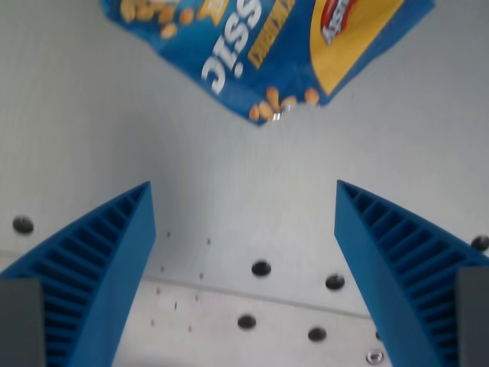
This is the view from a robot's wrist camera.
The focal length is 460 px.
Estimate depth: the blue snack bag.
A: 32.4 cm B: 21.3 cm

A

